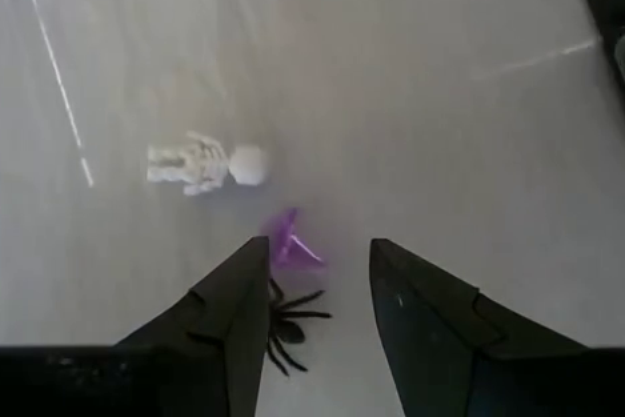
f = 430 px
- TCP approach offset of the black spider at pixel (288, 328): 0.9 cm
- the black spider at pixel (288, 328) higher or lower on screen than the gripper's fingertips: lower
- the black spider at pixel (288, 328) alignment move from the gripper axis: left: 0.8 cm, then down: 3.0 cm
